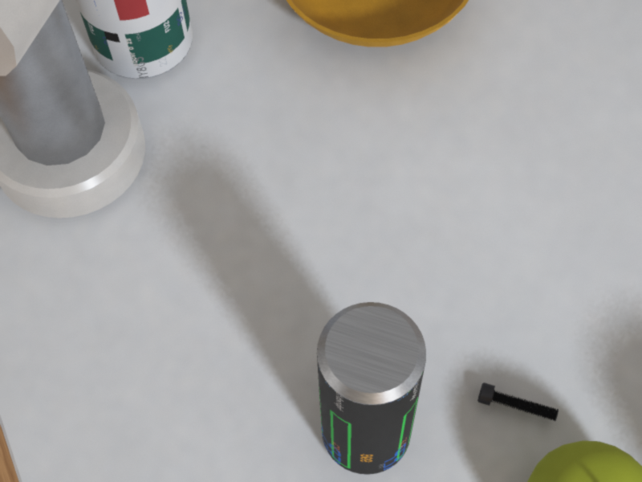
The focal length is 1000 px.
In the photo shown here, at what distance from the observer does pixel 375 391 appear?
472 millimetres

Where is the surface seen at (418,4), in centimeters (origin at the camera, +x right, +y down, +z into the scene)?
(7.3, -17.7, 75.0)

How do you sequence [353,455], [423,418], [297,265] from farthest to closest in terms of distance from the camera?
1. [297,265]
2. [423,418]
3. [353,455]

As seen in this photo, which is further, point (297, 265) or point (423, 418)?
point (297, 265)

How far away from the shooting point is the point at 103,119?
662 mm

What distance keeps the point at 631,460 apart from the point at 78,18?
0.50 m

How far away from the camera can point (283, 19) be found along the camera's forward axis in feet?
2.46

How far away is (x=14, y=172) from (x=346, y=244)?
0.22 metres

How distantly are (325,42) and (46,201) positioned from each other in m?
0.24

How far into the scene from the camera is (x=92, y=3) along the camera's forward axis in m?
0.66

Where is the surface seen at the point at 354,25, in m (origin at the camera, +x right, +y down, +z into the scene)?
(0.025, -0.160, 0.742)

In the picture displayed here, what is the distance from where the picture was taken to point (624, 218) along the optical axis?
26.21 inches

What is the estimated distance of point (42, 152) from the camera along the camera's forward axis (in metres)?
0.64

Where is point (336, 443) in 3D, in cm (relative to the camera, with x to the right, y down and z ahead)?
(0.9, 11.2, 55.2)

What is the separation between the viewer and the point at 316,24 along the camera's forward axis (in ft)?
2.29

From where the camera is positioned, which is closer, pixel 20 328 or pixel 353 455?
pixel 353 455

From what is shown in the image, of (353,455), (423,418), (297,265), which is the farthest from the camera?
(297,265)

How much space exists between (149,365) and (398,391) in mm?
207

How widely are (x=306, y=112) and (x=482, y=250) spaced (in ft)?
0.53

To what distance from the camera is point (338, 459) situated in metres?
0.58

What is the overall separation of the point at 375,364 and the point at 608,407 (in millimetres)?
199

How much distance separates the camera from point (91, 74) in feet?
2.25

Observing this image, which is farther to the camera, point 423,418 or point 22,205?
point 22,205
